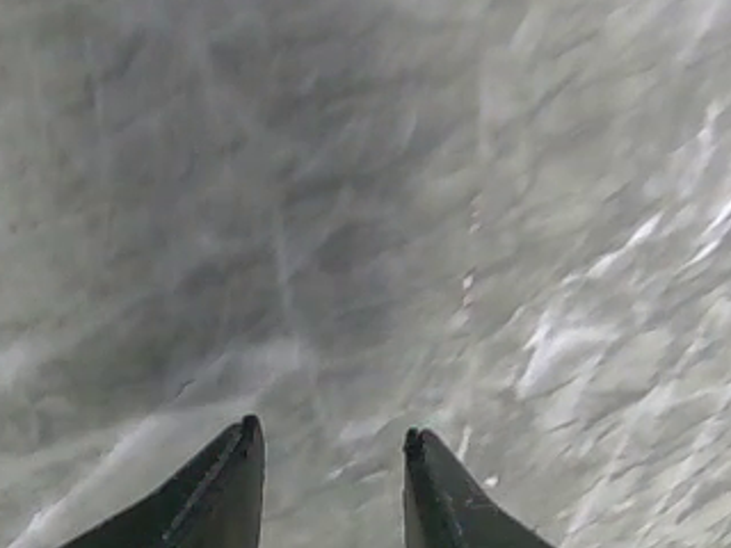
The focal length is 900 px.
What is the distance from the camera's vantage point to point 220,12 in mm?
126

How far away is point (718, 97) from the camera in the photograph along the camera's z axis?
17.4 cm

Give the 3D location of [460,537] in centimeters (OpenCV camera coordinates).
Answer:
(1.0, 2.8, 9.4)

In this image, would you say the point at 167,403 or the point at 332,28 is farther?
the point at 167,403

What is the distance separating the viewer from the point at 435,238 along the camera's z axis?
0.530 ft

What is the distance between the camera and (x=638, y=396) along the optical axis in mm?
211

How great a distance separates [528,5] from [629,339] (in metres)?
0.084

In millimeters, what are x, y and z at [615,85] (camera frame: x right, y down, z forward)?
(45, -33, 162)

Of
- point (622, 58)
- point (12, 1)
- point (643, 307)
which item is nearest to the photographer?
point (12, 1)

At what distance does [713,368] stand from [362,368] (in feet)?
0.326

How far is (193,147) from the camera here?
5.27 inches

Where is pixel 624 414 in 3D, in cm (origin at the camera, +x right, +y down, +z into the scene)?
(6.2, 3.4, 21.2)

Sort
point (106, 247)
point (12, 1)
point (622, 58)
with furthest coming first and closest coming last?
point (622, 58), point (106, 247), point (12, 1)

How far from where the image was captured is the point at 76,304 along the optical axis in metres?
0.138

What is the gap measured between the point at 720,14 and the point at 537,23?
3.9 centimetres

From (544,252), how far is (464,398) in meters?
0.035

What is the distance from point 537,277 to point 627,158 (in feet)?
0.092

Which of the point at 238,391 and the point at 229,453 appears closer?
the point at 229,453

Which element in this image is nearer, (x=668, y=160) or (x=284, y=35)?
(x=284, y=35)

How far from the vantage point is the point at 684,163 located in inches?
7.03

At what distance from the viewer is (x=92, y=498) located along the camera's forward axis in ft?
0.518

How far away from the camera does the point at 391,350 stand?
17.1cm

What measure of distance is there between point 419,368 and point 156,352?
5.3 centimetres
